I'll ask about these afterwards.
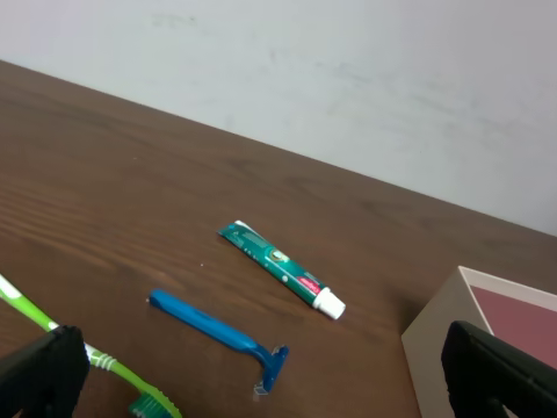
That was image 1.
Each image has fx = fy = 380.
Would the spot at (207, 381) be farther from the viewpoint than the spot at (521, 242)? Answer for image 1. no
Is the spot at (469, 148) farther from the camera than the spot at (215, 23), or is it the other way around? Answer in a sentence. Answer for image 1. It would be the spot at (469, 148).
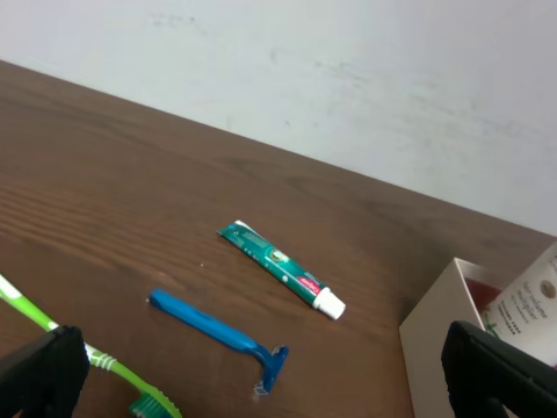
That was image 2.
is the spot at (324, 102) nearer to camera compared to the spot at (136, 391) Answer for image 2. no
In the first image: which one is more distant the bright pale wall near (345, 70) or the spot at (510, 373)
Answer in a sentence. The bright pale wall near (345, 70) is the more distant one.
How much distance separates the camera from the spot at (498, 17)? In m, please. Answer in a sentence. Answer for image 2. The depth is 0.510 metres.
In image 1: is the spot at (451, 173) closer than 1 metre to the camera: yes
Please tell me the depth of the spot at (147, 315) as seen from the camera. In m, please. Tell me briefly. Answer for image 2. About 0.283 metres.
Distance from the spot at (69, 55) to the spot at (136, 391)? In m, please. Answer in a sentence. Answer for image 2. The distance is about 0.529 metres.
